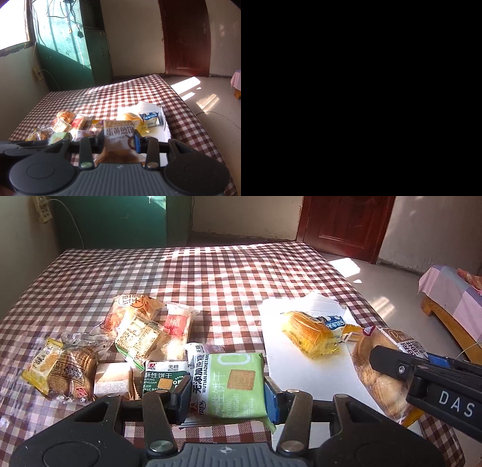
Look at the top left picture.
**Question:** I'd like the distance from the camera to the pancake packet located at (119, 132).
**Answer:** 12 cm

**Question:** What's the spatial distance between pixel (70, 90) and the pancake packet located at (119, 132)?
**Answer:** 110 cm

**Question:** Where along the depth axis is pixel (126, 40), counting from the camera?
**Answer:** 144 cm

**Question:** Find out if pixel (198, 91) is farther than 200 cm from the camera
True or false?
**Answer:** false

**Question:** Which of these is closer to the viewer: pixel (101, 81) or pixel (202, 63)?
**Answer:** pixel (101, 81)

